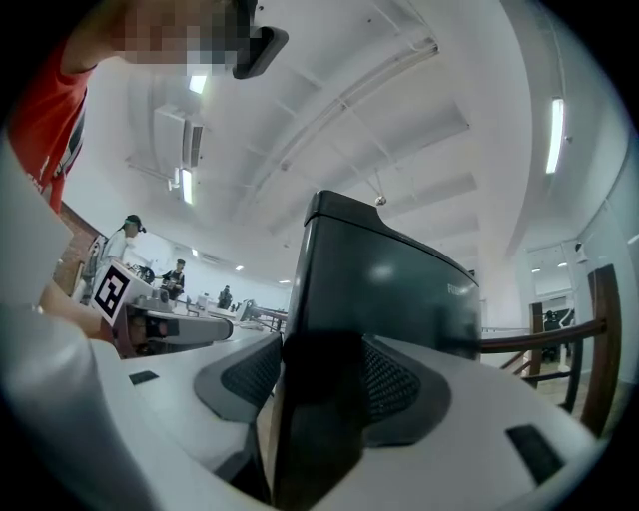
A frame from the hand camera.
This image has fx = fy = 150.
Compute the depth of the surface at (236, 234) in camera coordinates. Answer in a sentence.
The distance between the lens and the surface at (236, 234) is 4.99 m.
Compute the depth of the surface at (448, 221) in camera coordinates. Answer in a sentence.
The distance between the lens and the surface at (448, 221) is 3.26 m.
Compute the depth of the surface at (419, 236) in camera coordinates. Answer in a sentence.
The distance between the lens and the surface at (419, 236) is 4.14 m.
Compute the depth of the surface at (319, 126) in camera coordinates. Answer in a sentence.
The distance between the lens and the surface at (319, 126) is 1.80 m.
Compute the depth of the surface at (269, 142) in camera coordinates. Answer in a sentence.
The distance between the lens and the surface at (269, 142) is 2.15 m.
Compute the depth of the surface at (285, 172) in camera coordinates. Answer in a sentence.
The distance between the lens and the surface at (285, 172) is 2.75 m.
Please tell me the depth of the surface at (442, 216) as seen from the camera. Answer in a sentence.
The surface at (442, 216) lies at roughly 3.18 m from the camera.
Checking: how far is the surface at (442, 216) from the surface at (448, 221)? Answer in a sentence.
A string stretched from the surface at (442, 216) to the surface at (448, 221) would measure 0.31 m.
